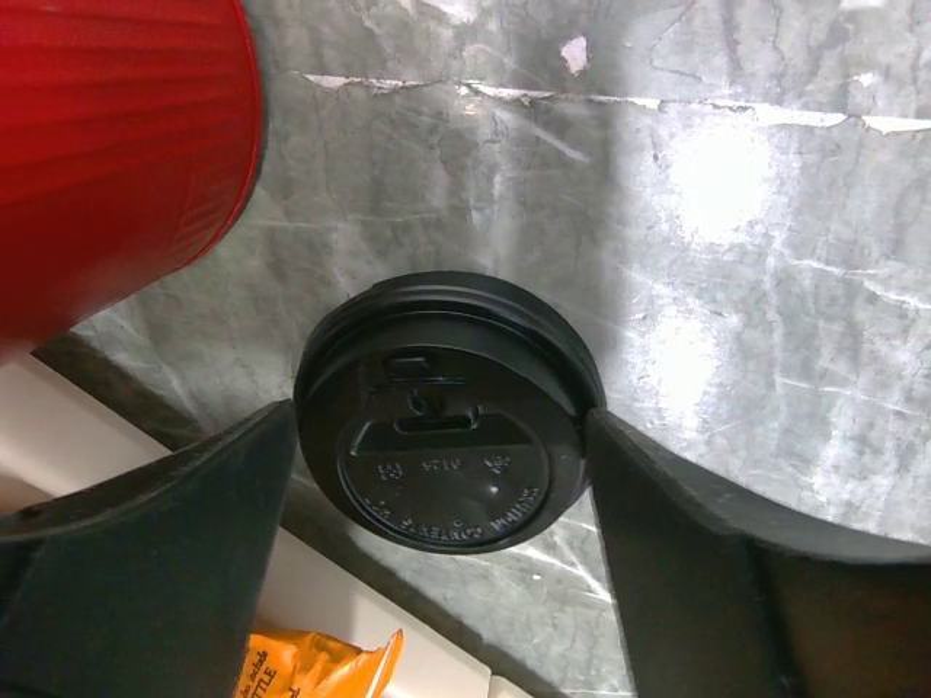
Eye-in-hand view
(1) How far into the scene is the red cup, counting from the camera?
Solution: 0.094 m
(2) Grasp planning: width of the black lid?
Solution: 0.073 m
(3) If I'm looking through this camera, how far away is the black lid?
Solution: 0.137 m
